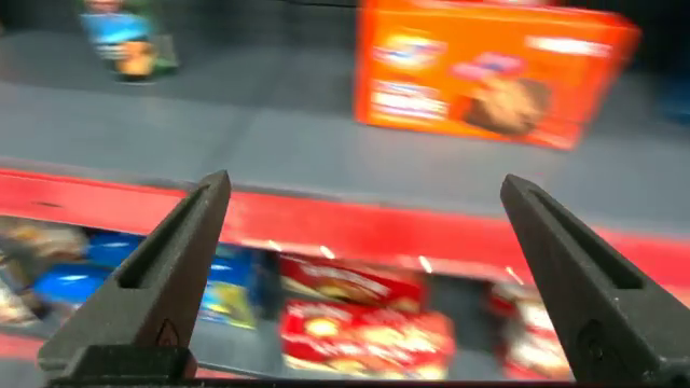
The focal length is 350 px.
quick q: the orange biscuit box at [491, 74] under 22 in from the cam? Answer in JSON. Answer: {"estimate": true}
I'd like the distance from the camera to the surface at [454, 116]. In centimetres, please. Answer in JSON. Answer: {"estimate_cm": 31.1}
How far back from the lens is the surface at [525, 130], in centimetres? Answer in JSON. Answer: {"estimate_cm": 30.7}
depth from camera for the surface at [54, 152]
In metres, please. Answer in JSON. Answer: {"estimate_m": 0.300}
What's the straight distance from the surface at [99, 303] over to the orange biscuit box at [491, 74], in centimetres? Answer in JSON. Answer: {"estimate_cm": 29.9}
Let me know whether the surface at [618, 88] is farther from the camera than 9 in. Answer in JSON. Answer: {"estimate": true}
